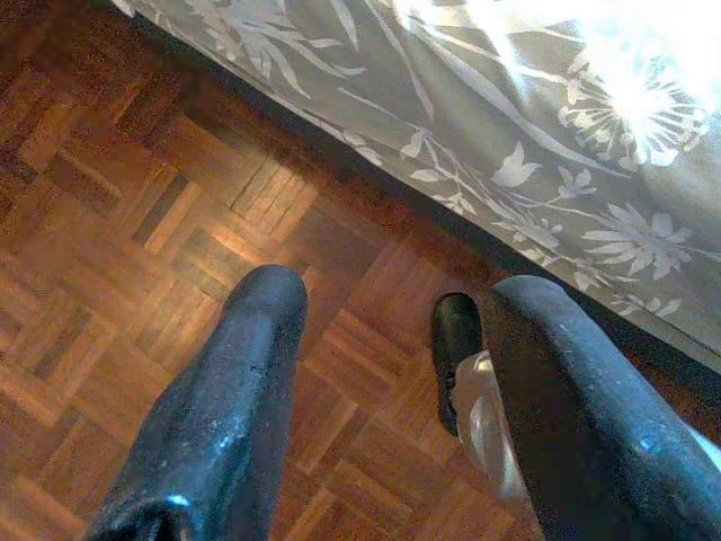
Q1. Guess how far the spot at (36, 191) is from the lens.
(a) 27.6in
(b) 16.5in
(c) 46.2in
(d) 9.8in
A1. (a) 27.6in

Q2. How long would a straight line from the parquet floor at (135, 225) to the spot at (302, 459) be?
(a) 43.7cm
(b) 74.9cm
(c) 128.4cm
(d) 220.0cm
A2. (a) 43.7cm

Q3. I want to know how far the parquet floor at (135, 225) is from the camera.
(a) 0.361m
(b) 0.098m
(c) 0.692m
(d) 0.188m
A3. (c) 0.692m

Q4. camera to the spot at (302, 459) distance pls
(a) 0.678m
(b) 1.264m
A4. (a) 0.678m

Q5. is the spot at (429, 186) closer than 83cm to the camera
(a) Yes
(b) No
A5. (a) Yes

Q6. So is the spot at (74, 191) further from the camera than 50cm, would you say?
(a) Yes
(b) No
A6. (a) Yes

